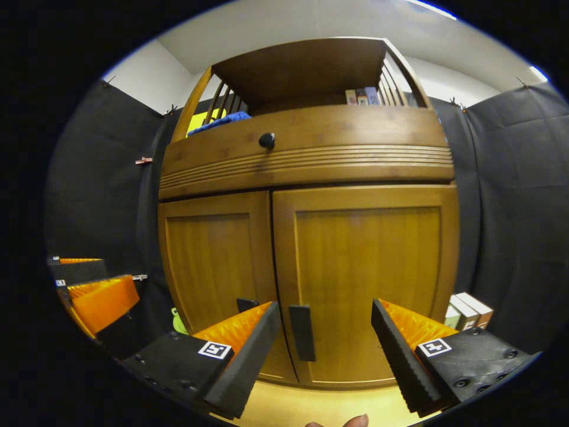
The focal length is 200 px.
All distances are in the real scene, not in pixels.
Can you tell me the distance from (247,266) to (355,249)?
0.553 feet

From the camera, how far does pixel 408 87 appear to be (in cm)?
75.9

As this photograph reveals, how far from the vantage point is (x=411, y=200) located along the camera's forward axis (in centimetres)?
21.4

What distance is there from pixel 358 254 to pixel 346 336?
16.6 centimetres

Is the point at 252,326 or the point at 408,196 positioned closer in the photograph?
the point at 252,326

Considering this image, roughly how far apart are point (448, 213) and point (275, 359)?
17.12 inches

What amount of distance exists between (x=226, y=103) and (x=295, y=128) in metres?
0.57

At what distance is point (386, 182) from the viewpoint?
232mm

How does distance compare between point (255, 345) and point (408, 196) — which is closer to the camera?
point (255, 345)

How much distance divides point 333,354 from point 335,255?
0.726ft

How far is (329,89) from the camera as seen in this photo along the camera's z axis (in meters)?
0.60

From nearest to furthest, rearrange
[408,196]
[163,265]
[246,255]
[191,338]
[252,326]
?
[191,338], [252,326], [408,196], [246,255], [163,265]

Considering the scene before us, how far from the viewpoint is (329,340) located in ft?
0.81

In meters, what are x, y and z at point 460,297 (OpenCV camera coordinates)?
(0.509, 0.292, 0.328)

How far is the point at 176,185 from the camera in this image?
0.34 meters

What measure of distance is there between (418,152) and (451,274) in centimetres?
21.9

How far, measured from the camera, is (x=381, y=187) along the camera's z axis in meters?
0.23

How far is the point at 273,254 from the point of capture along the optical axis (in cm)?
27.9

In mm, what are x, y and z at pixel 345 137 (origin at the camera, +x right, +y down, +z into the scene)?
(85, -128, 248)

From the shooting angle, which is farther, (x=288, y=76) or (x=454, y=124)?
(x=454, y=124)

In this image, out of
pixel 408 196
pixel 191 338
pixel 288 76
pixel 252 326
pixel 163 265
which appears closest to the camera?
pixel 191 338

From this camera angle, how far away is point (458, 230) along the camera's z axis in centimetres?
18.7

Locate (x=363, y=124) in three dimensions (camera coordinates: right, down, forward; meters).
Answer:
(0.112, -0.155, 0.242)
